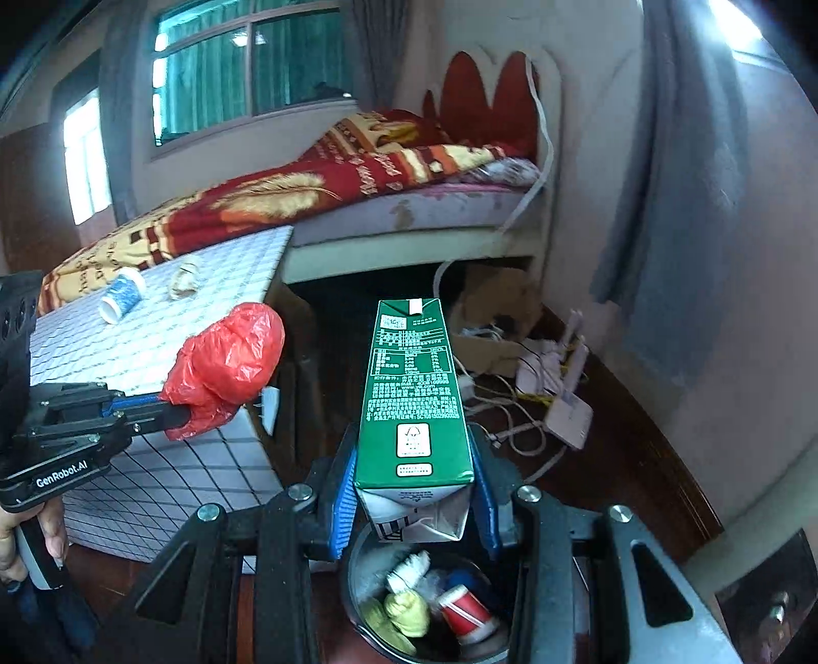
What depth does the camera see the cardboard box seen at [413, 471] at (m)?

Somewhere near 0.090 m.

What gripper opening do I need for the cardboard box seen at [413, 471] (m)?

Best guess: 0.036 m.

